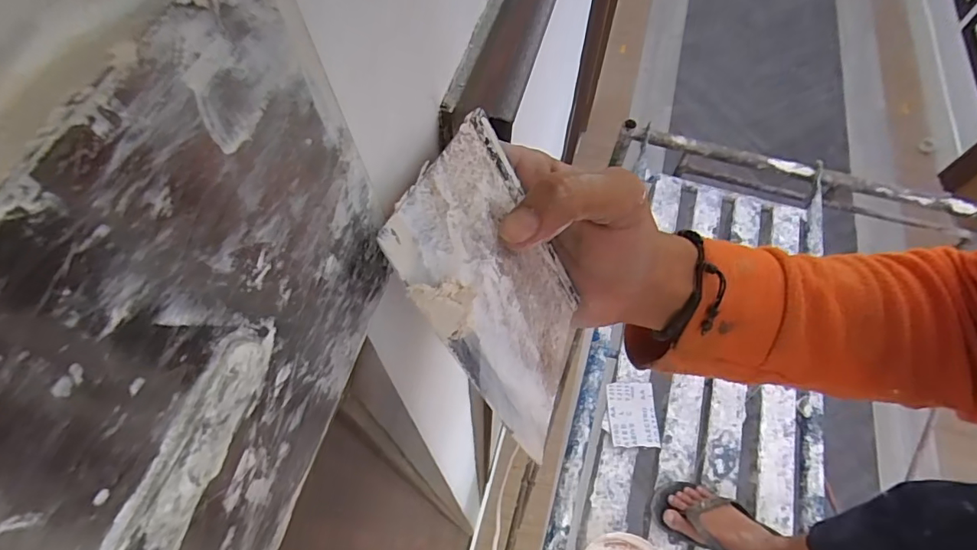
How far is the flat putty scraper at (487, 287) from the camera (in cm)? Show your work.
Edge pixels: (406, 190), (542, 462)
Real size ≈ 12.0 cm
Size in the image = √((542 − 406)² + (462 − 190)²) = 304 px
Focal length ≈ 500 px
Depth = focal length × real size ÷ size in the image = 500 × 12.0 ÷ 304 = 19.7 cm
